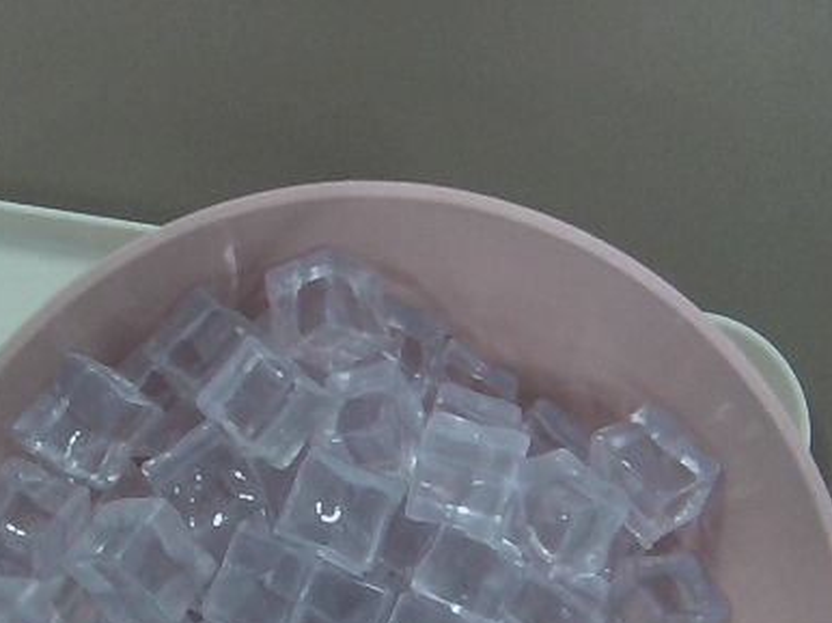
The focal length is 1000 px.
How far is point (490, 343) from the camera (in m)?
0.265
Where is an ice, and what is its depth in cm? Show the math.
Pixel: (645, 453)
Edge pixels: (629, 419), (689, 521)
Size in pixels = √((689 − 629)² + (521 − 419)²) = 118 px
Real size ≈ 2.8 cm
Depth = focal length × real size ÷ size in pixels = 1000 × 2.8 ÷ 118 = 23.7 cm
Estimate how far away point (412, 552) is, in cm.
23.3
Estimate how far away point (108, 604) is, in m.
0.228
